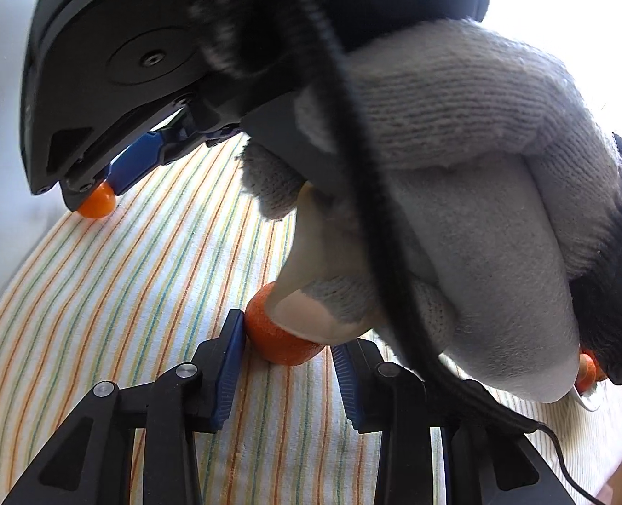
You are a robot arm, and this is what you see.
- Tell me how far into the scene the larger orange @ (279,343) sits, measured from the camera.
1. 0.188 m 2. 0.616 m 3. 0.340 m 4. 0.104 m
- 4
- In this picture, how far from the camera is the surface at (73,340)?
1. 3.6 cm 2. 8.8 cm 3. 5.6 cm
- 2
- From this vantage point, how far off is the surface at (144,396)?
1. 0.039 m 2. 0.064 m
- 2
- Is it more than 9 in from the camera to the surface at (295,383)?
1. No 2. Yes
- 1
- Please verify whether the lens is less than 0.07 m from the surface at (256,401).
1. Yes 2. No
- 2
